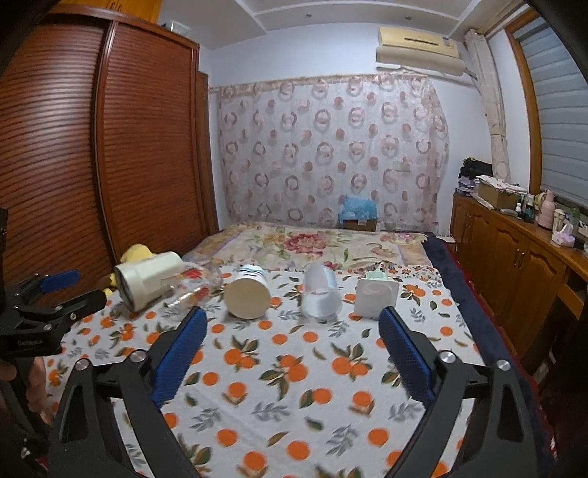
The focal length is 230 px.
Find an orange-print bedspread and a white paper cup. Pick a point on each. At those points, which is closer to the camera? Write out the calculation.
Orange-print bedspread: at (278, 395), depth ≈ 20.8 cm
White paper cup: at (248, 296), depth ≈ 32.4 cm
Compare the depths: 20.8 < 32.4
Closer to the camera: orange-print bedspread
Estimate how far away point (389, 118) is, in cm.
171.3
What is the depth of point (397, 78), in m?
1.516
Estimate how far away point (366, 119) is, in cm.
178.6
